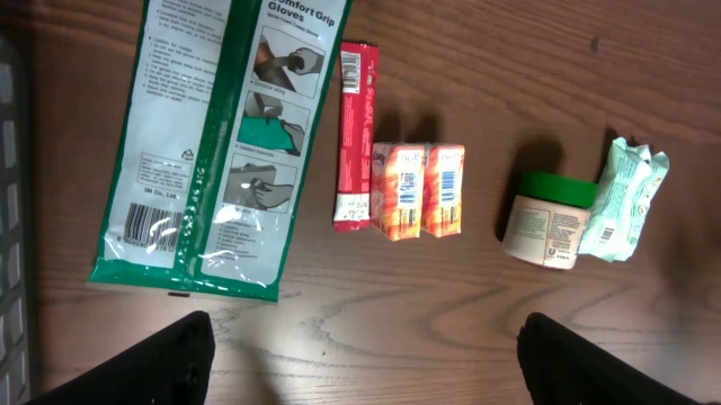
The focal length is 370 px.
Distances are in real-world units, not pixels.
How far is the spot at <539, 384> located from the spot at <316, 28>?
273 mm.
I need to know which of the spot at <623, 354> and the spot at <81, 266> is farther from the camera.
The spot at <623, 354>.
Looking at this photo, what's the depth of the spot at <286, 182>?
292 mm.
